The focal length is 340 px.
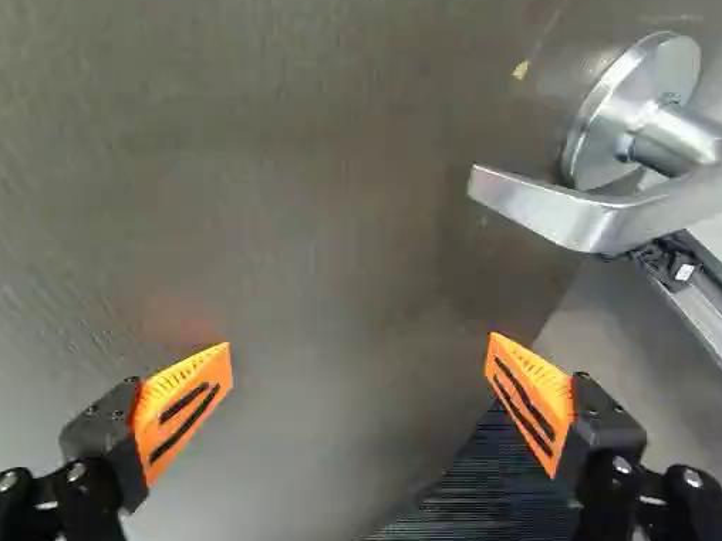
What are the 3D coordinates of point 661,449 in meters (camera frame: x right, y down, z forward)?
(0.660, 0.394, 0.753)

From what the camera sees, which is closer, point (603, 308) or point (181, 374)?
point (181, 374)

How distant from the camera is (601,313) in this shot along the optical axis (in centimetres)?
93.0

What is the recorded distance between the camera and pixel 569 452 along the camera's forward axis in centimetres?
11.7

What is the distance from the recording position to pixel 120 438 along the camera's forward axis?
10.6 centimetres

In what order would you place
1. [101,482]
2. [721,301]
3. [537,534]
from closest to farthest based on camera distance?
[101,482]
[721,301]
[537,534]

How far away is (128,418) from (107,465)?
16 mm

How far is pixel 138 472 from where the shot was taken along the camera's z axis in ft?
0.37

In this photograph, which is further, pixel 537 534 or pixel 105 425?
pixel 537 534

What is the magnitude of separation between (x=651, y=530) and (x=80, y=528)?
0.17m

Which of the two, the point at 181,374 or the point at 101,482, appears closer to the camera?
the point at 101,482

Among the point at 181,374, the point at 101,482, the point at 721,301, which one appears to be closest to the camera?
the point at 101,482

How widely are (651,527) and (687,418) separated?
851 millimetres

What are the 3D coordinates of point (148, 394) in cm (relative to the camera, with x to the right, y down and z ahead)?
(-8.0, 4.7, 12.6)

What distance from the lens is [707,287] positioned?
0.52 meters

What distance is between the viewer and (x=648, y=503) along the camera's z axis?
103 mm

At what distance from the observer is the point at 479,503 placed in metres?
0.91

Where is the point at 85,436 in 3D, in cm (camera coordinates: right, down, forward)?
(-8.8, 5.3, 10.6)

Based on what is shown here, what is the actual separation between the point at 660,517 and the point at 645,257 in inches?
23.59

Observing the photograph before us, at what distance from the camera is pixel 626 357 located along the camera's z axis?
847mm

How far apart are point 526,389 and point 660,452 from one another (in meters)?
0.92

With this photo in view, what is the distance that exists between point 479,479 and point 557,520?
0.679 ft

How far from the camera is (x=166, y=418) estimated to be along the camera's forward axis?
0.13 meters
